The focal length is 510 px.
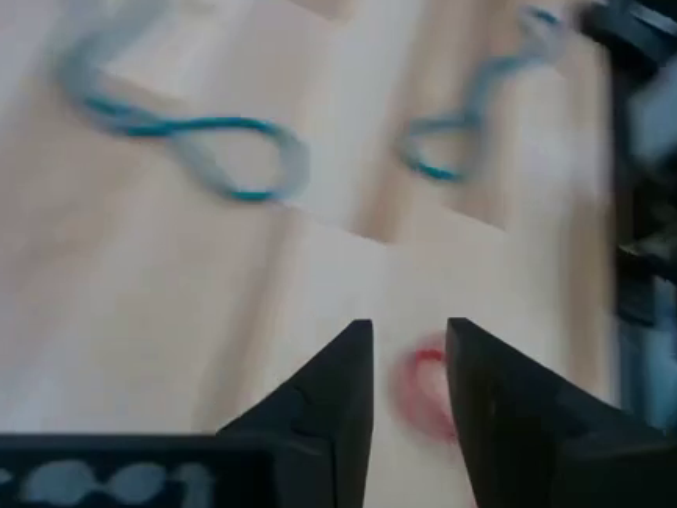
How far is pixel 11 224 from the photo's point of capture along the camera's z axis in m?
0.16

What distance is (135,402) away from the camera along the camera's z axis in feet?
0.47

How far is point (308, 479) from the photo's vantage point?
0.04m

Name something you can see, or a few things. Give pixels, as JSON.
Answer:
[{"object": "red band", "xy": [422, 393]}]

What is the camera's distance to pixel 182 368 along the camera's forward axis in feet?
0.50

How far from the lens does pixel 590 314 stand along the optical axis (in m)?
0.20

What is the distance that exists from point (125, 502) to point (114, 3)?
213 mm

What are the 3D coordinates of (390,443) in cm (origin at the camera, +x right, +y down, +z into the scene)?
(1.6, 6.0, 15.9)

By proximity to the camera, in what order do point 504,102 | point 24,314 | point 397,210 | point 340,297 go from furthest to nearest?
point 504,102 > point 397,210 > point 340,297 > point 24,314

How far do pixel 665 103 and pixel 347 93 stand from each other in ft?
0.66

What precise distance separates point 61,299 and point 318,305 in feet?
0.25

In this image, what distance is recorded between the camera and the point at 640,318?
0.653 feet

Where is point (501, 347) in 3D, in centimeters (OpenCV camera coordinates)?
(2.9, 1.7, 8.9)

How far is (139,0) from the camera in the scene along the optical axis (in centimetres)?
20.6

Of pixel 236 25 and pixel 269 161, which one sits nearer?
pixel 269 161

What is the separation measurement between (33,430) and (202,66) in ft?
0.45

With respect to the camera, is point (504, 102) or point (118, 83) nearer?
point (118, 83)

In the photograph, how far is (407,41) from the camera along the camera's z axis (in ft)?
0.79
